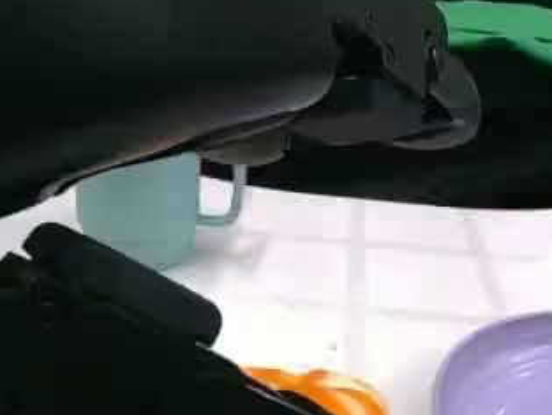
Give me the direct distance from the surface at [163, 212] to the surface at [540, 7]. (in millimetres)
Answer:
It comes to 791 mm.
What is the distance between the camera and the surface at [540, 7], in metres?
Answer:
I'd say 1.002 m.
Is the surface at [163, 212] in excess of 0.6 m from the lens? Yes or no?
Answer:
No.
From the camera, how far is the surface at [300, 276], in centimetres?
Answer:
Close to 44.0 cm.
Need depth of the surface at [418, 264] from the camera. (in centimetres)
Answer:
The camera is 46.4 cm from the surface at [418, 264].
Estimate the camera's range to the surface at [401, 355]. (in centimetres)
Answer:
36.4 cm or so.
